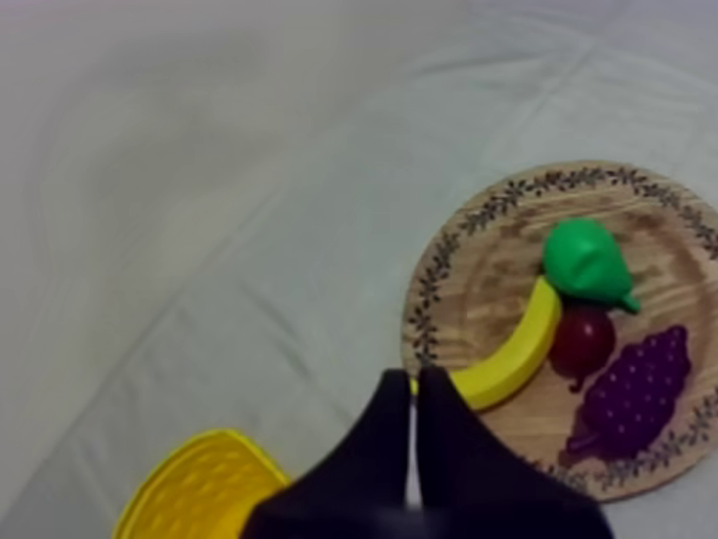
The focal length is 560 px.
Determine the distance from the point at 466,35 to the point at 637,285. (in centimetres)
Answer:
43.9 centimetres
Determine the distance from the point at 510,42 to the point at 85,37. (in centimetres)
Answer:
52.0 centimetres
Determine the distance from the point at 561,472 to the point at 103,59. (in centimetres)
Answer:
55.6 centimetres
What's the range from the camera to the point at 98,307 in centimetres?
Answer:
58.7 centimetres
